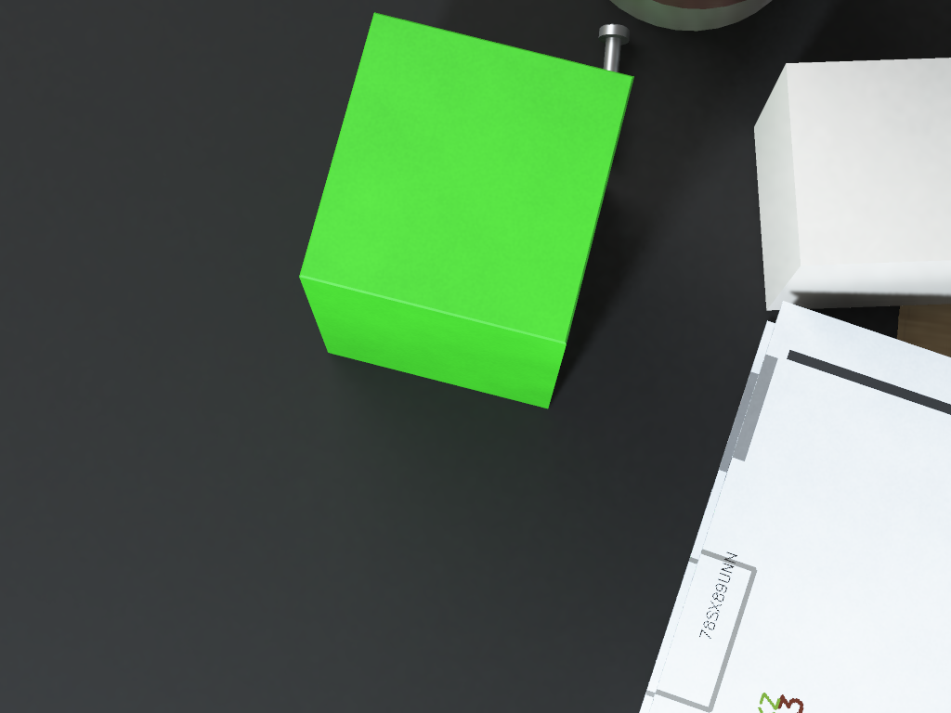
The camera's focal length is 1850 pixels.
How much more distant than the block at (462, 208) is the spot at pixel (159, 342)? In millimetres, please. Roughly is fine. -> 77 mm
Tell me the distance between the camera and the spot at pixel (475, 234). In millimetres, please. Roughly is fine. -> 372 mm
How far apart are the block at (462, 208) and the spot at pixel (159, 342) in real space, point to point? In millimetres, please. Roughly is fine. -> 110 mm
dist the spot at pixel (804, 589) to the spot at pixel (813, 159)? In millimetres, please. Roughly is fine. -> 96 mm
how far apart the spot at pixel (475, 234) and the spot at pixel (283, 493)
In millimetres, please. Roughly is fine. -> 103 mm
